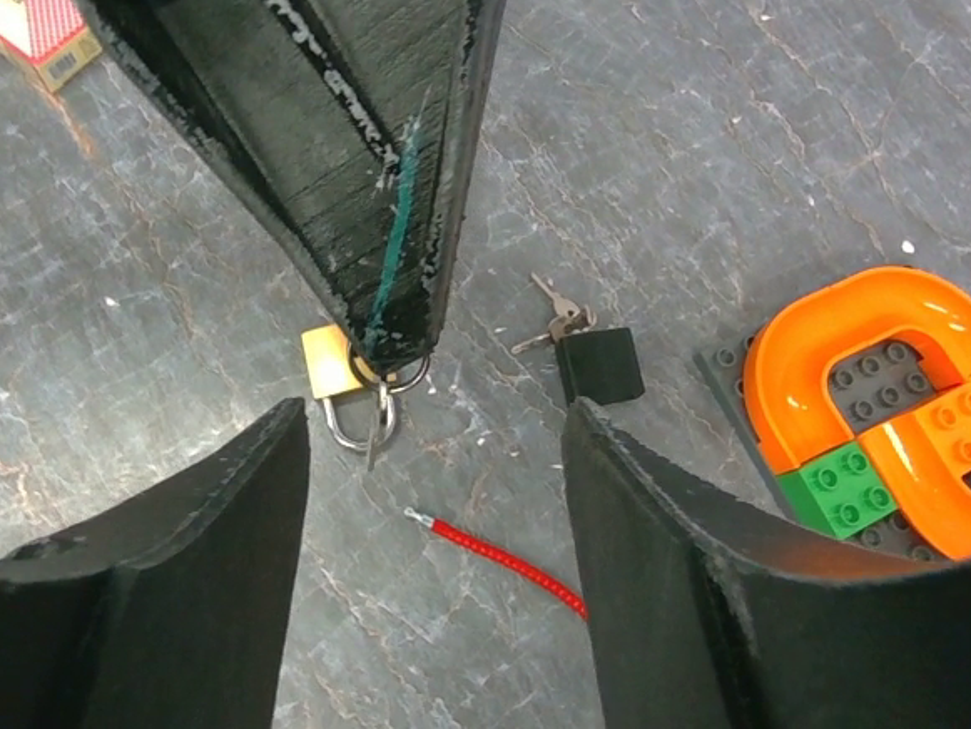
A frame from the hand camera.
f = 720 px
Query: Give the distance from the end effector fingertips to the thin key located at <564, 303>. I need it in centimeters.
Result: About 20.6 centimeters straight-line.
